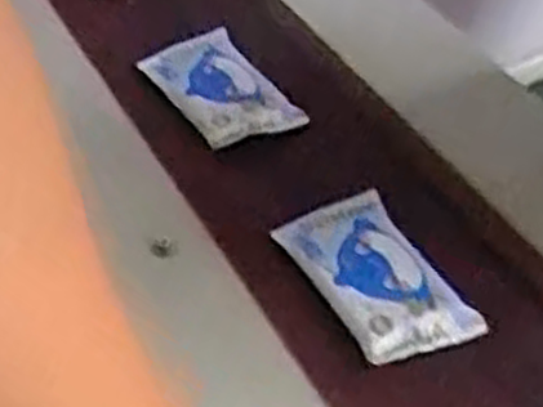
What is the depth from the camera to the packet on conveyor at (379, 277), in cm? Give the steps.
Edges: (323, 206), (437, 352)
Real size across the view ≈ 13.3 cm
Apparent size = sqrt((437 - 323)^2 + (352 - 206)^2) = 185 px
Focal length ≈ 980 px
Depth = focal length * real size / apparent size = 980 * 13.3 / 185 = 70.5 cm
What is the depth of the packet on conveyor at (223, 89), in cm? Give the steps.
Edges: (137, 63), (308, 123)
Real size across the view ≈ 15.7 cm
Apparent size = sqrt((308 - 137)^2 + (123 - 63)^2) = 181 px
Depth = focal length * real size / apparent size = 980 * 15.7 / 181 = 85.0 cm
